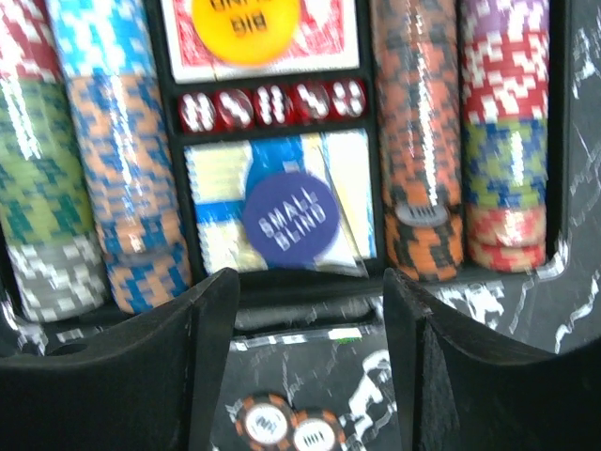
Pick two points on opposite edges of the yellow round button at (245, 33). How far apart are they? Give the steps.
Real span ≈ 4.4 cm
Edges: (197, 33), (294, 33)
Span in pixels = 294 − 197 = 97 px
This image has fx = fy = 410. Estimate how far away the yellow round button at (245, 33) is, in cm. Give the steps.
Distance from the camera = focal length × real span ÷ span in pixels = 410 × 4.4 ÷ 97 = 18.6 cm
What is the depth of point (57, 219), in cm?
18.8
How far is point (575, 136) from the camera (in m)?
0.238
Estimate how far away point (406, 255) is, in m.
0.204
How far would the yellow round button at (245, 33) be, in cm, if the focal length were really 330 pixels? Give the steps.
Distance from the camera = focal length × real span ÷ span in pixels = 330 × 4.4 ÷ 97 = 15.0 cm
